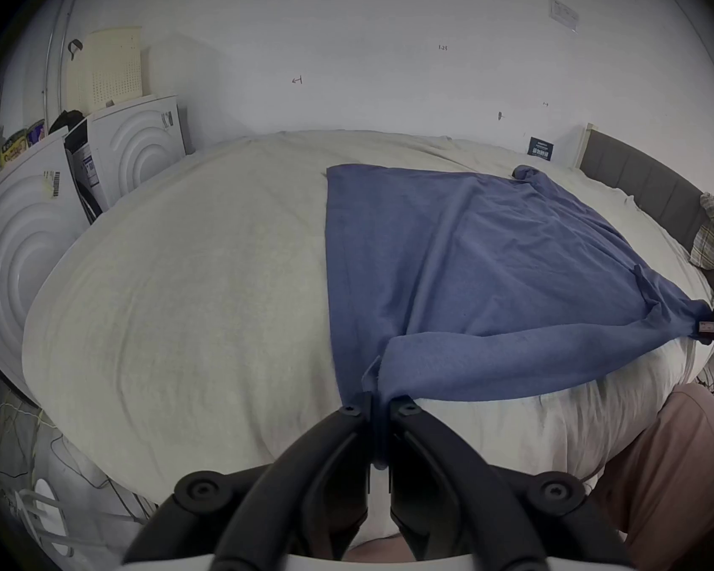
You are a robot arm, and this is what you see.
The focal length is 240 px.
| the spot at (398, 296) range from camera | 8 inches |
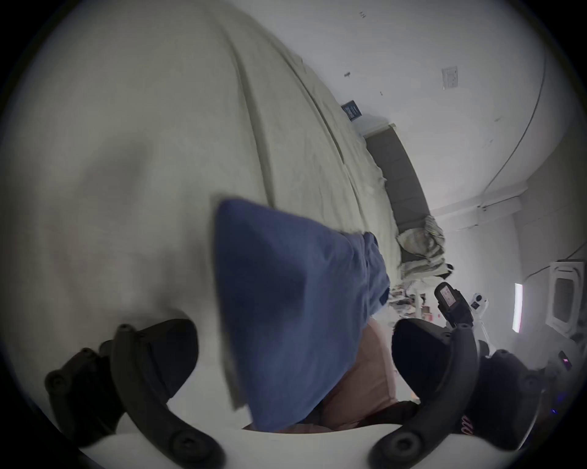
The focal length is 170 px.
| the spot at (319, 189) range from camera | 10 inches |
